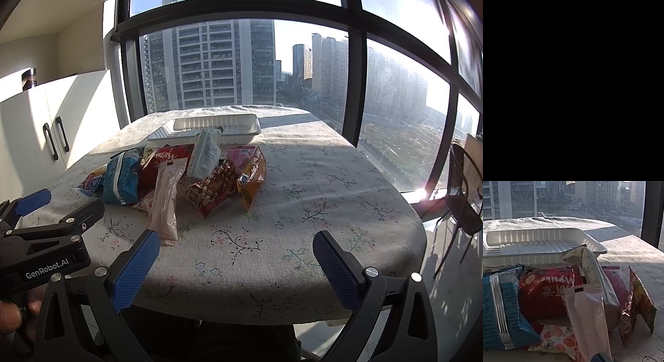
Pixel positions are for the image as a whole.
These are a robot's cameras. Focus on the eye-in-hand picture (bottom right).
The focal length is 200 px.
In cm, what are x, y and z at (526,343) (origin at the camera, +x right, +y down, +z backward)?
(-4.6, 7.5, -19.6)

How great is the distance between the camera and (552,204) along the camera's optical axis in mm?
878

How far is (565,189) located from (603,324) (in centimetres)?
78.7

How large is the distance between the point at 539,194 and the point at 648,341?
0.770m

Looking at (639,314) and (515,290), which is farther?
(639,314)

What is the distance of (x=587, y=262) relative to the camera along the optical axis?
0.277m

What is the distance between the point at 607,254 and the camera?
0.497 meters

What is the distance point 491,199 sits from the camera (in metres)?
0.785

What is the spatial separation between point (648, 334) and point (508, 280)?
19.2 centimetres

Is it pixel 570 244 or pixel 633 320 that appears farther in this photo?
pixel 570 244

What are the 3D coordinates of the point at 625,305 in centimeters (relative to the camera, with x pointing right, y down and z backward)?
(6.2, 3.8, -23.2)

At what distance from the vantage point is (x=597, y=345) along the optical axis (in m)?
0.189

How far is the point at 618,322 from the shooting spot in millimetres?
219

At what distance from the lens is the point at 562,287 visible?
0.774ft

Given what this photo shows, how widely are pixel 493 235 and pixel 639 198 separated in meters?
0.797

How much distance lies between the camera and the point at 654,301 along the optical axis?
0.328 meters

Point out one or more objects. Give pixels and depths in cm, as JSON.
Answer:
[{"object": "red bag", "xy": [548, 294], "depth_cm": 23.6}, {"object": "long pale pink packet", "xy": [588, 331], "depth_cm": 19.8}, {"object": "white plastic tray", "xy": [538, 245], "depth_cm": 51.6}, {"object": "teal packet", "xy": [498, 311], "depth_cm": 18.9}]

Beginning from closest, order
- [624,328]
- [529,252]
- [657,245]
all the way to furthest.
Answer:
[624,328] → [529,252] → [657,245]
